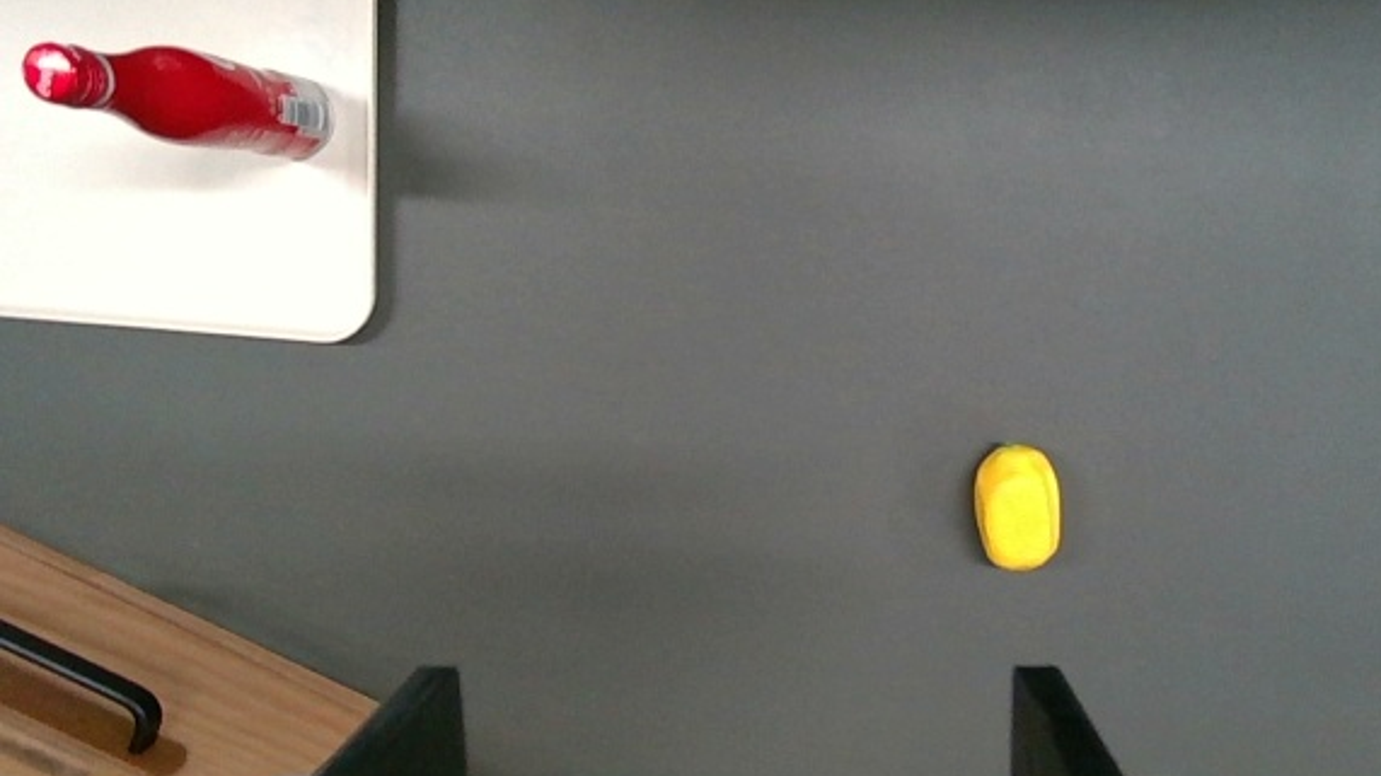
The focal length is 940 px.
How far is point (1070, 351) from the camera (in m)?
0.592
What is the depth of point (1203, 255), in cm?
57.9
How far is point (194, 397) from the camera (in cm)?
63.1
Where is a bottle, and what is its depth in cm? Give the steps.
Location: (189, 97)
Edges: (166, 139), (187, 53)
Size in the image = √((187 - 166)² + (139 - 53)²) = 89 px
Actual size ≈ 4.7 cm
Distance from the camera = focal length × actual size / size in the image = 940 × 4.7 / 89 = 49.6 cm
